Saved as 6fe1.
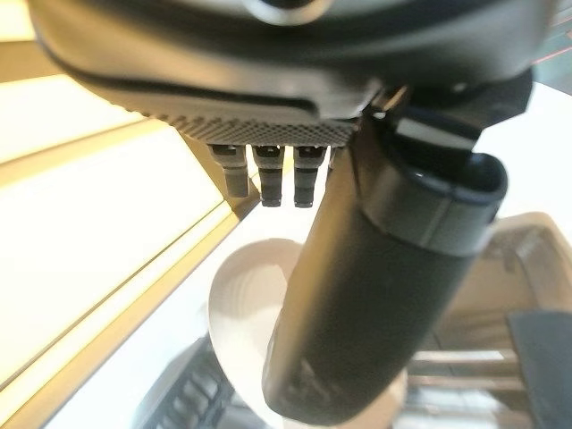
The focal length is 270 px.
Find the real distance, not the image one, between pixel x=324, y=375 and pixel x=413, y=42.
8.2 cm.
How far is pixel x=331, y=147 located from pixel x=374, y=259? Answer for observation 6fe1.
5.3 cm.
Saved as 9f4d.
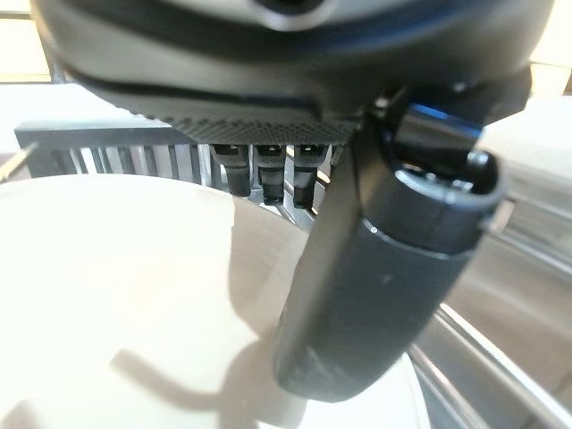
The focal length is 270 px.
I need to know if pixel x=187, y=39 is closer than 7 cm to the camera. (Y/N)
Y.
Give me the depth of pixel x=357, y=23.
4.3 cm.
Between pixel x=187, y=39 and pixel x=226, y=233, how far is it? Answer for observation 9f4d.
10.5 cm.
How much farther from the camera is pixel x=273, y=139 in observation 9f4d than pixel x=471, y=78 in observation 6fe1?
2.6 cm.
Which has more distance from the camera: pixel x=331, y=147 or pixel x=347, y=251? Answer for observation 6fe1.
Pixel x=331, y=147.
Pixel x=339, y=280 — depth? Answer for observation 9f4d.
5.9 cm.
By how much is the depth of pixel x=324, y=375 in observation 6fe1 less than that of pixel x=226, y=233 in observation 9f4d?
6.2 cm.
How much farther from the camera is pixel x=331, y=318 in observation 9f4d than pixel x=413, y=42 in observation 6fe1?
2.0 cm.
